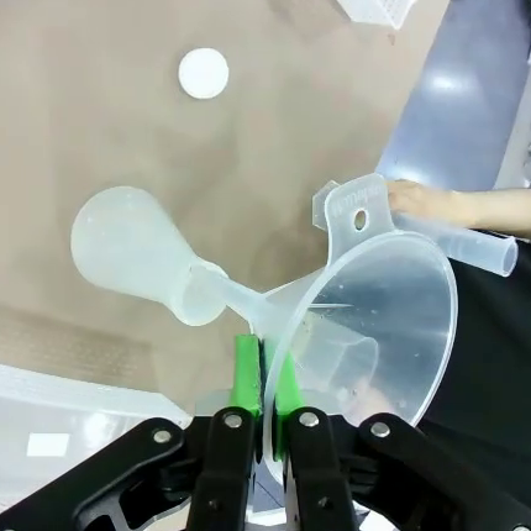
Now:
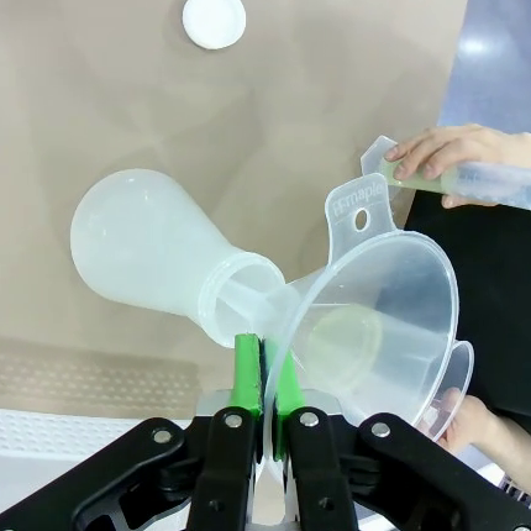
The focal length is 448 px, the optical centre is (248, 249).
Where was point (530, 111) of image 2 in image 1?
[487, 154]
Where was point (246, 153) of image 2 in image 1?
[212, 182]
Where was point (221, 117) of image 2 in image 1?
[197, 152]
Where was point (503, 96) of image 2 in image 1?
[461, 138]
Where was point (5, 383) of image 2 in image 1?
[1, 342]
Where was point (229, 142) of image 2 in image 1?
[200, 172]
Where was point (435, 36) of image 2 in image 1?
[387, 96]
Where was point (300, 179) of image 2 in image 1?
[253, 207]
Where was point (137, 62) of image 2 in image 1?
[140, 102]
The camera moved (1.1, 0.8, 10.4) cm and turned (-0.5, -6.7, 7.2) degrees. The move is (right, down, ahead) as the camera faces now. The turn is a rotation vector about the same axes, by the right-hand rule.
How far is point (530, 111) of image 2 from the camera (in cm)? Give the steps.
Same point in image 1: (487, 154)
Lens distortion: too large to triangulate
Depth by eye ≈ 268.9 cm
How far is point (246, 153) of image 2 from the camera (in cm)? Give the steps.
Same point in image 1: (212, 182)
Lens distortion: small
With the camera's turn undone = (212, 182) rotated by (0.5, 6.7, -7.2) degrees = (256, 180)
Shift in y = 180 - 153 = 27 px
Pixels from centre = 180 - 249 = -69 px
Depth = (focal length * move down - pixels from centre * move ahead) / shift = (448 * 0.8 - (-69) * 10.4) / 27 = (358.4 - (-717.6)) / 27 = 1076 / 27 = 39.9 cm
